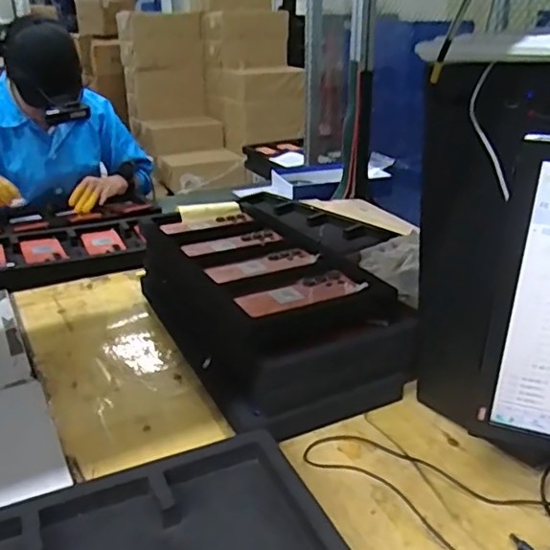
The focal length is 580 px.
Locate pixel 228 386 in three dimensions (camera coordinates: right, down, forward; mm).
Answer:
(-59, 142, 732)

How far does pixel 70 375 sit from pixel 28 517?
31.1 cm

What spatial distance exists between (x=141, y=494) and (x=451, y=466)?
0.334 m

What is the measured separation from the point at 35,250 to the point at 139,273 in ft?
0.797

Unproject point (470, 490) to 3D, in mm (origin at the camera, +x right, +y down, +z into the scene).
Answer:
(205, 225, 604)

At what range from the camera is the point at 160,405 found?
751mm

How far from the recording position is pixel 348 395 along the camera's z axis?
2.345 ft

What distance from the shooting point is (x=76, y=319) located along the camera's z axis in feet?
3.141

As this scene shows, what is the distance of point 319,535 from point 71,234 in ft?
3.101

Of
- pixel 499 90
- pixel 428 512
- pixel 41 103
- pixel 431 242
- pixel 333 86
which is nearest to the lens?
pixel 499 90

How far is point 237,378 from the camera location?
720mm

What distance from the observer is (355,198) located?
4.984 ft

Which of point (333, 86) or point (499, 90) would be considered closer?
point (499, 90)

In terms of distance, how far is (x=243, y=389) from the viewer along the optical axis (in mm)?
704

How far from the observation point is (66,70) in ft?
4.077

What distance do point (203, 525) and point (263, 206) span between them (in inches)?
38.66

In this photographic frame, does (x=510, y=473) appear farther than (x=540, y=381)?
Yes

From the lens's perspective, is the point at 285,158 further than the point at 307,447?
Yes

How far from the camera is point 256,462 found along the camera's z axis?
2.007 feet

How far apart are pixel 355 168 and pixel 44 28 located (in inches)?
30.79

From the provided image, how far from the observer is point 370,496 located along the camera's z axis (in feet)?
1.962

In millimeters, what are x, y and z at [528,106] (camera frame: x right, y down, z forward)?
(227, -150, 516)

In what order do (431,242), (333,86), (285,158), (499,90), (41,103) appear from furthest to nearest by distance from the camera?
1. (333,86)
2. (285,158)
3. (41,103)
4. (431,242)
5. (499,90)
